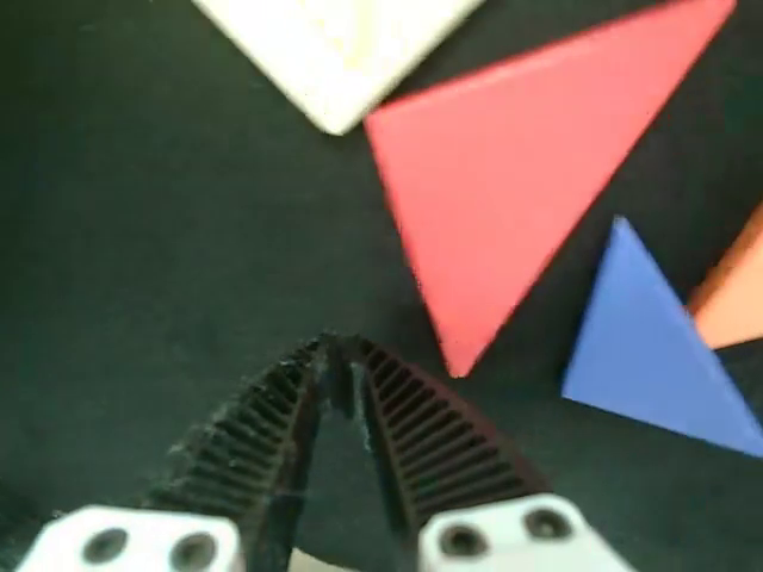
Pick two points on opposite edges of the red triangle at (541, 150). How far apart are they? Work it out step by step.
Physical size: about 4.1 cm
Opposite edges: (448, 82), (599, 192)
Size in pixels = sqrt((599 - 448)^2 + (192 - 82)^2) = 187 px
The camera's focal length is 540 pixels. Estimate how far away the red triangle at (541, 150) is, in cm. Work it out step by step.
Depth = focal length * physical size / size in pixels = 540 * 4.1 / 187 = 11.8 cm
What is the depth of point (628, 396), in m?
0.138
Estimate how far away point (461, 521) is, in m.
0.075
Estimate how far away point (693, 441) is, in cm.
15.1
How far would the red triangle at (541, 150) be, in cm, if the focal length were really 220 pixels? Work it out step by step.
Depth = focal length * physical size / size in pixels = 220 * 4.1 / 187 = 4.8 cm
